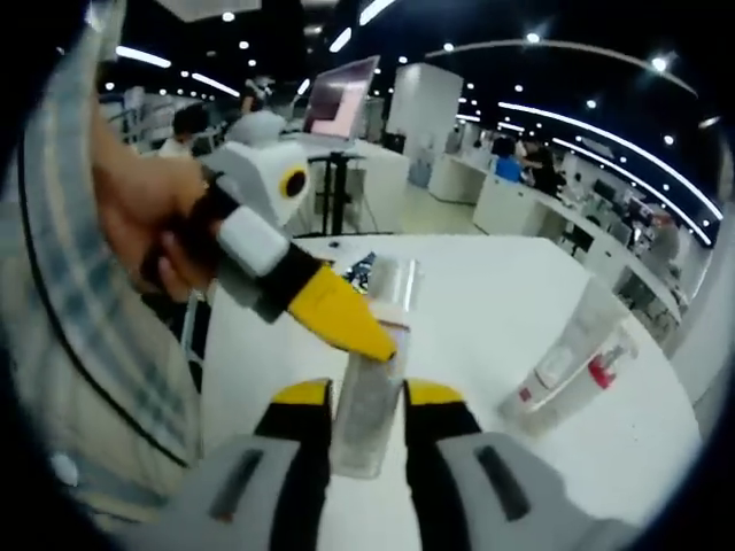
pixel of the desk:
(x=494, y=311)
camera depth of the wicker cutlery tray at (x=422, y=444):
no wicker cutlery tray visible
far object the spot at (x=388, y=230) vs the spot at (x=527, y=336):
the spot at (x=388, y=230)
